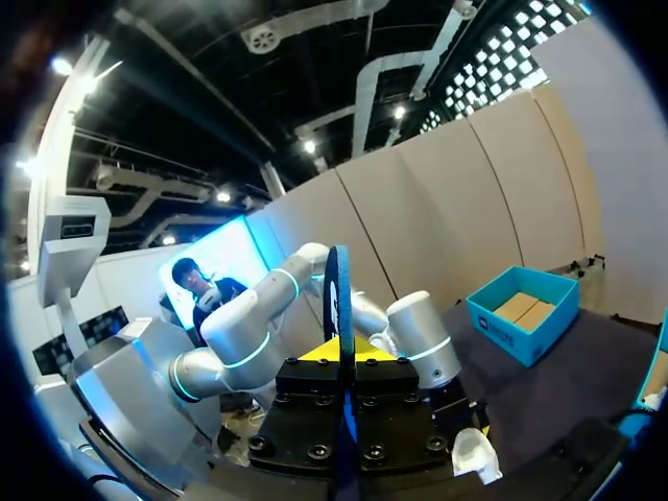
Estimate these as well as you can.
please estimate depth for the point at x=275, y=101
Answer:
3.37 m
whats closer to the camera the point at x=457, y=330 or the point at x=233, y=238
Answer:
the point at x=457, y=330
How far is the point at x=360, y=102 away from the point at x=275, y=101?
Answer:
1.90 m
